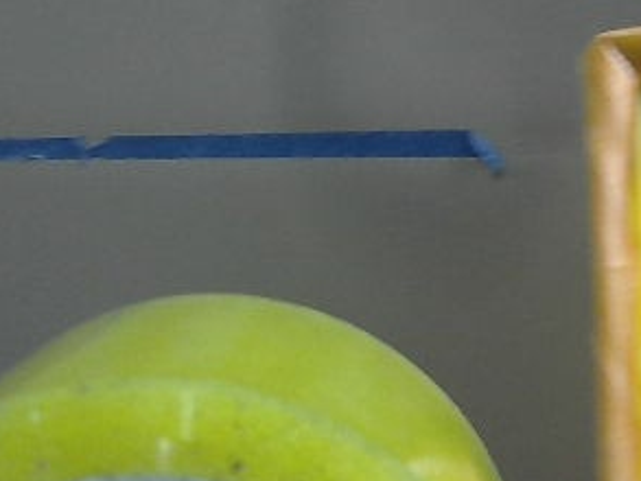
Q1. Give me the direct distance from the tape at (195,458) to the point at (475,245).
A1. 25.6cm.

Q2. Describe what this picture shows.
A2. A close view of a grey surface with a strip of tape across it, a rounded object at the bottom and the edge of an orange-brown object on the right.

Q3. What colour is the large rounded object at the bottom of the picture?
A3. It is a bright yellowish green.

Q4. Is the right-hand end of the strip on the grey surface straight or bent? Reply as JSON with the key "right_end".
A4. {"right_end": "bent"}

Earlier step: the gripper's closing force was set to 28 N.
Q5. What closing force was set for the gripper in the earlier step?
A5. 28 N

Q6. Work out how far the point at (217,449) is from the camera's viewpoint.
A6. 11.6cm.

